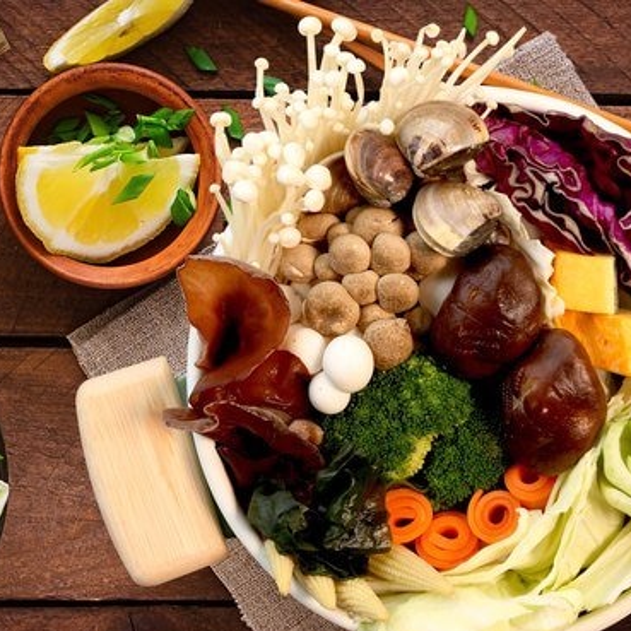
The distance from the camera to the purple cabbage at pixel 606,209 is 76.1 cm.
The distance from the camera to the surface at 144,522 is 73.5 cm.
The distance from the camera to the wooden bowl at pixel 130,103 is 88.3 cm.
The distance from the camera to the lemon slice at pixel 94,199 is 86.1 cm.
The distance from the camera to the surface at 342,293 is 74.1 cm.
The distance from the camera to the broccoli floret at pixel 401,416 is 75.1 cm.
